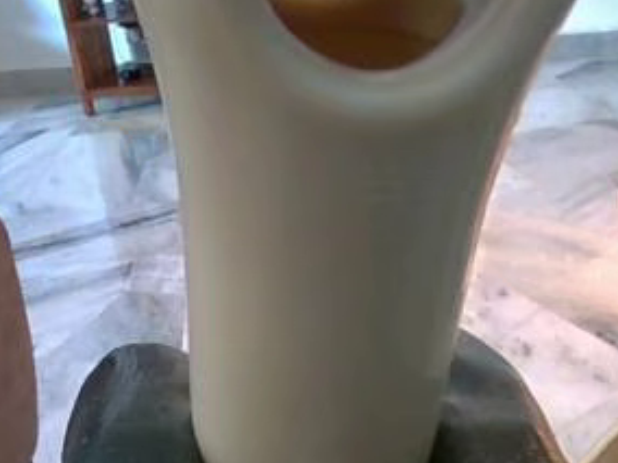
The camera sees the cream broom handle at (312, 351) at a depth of 6.3 cm.
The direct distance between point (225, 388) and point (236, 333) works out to 0.5 cm.
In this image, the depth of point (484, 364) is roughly 8.8 cm.
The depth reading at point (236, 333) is 6.4 cm.
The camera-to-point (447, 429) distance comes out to 7.8 cm.
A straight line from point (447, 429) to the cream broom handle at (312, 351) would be 2.1 cm long.
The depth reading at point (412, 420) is 6.9 cm.
